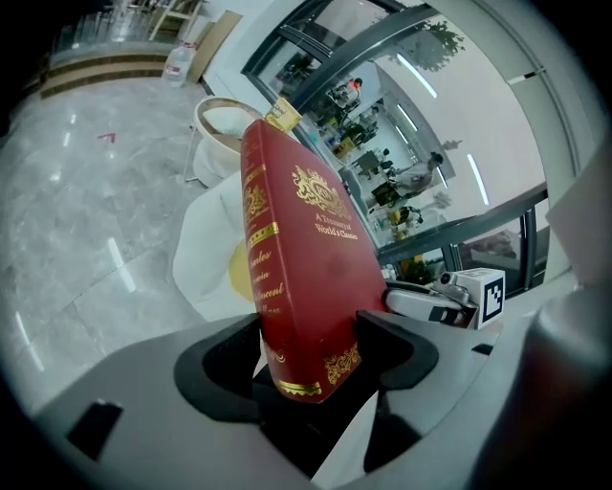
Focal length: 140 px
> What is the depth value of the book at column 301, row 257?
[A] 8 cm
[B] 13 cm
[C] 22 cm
A
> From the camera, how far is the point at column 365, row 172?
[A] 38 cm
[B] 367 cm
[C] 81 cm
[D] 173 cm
B
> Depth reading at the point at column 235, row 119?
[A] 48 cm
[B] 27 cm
A
